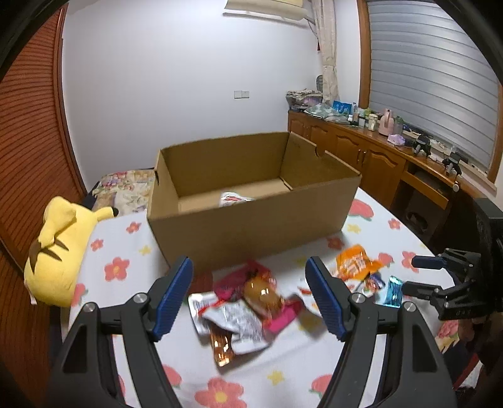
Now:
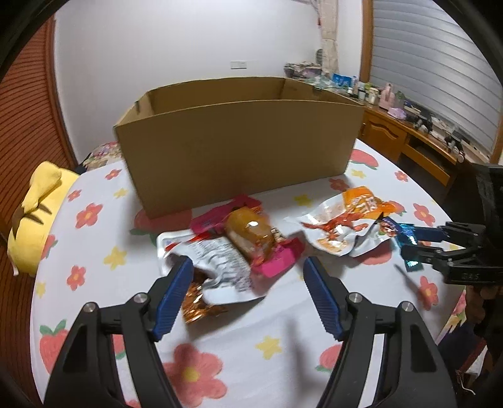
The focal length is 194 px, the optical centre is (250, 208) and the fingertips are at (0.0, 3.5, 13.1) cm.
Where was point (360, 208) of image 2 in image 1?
[349, 271]
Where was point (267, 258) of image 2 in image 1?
[275, 317]
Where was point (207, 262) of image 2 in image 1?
[233, 324]
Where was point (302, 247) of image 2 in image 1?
[300, 307]
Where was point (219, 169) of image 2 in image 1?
[235, 245]
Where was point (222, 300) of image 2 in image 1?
[244, 349]
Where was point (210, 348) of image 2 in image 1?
[234, 379]
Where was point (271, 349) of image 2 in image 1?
[277, 379]
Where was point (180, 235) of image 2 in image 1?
[206, 298]
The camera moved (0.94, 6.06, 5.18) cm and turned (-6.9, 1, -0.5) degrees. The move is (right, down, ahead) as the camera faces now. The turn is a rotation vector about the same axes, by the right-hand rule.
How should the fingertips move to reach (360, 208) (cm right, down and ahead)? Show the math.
Same point in image 1: (349, 271)
Lens distortion: too large to triangulate
Depth by eye: about 20.1 cm
Right of the camera: about 12.9 cm
Down from the camera: about 0.1 cm
Offset = (right, down, depth) - fingertips = (12.9, 0.1, 20.1) - (0.0, 3.5, 13.1) = (12.9, -3.4, 7.0) cm
Would the fingertips close on that exact spot? no
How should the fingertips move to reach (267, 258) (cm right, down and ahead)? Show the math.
Same point in image 1: (275, 317)
Lens distortion: too large to triangulate
Depth by eye: about 16.0 cm
Right of the camera = (x - centre x) * depth / focal length = (267 - 250) * 16.0 / 194 = 1.4 cm
Down from the camera = (y - centre y) * depth / focal length = (258 - 208) * 16.0 / 194 = 4.1 cm
Offset = (right, down, depth) - fingertips = (1.4, 4.1, 16.0) - (0.0, 3.5, 13.1) = (1.4, 0.6, 2.9) cm
Would the fingertips close on that exact spot? no
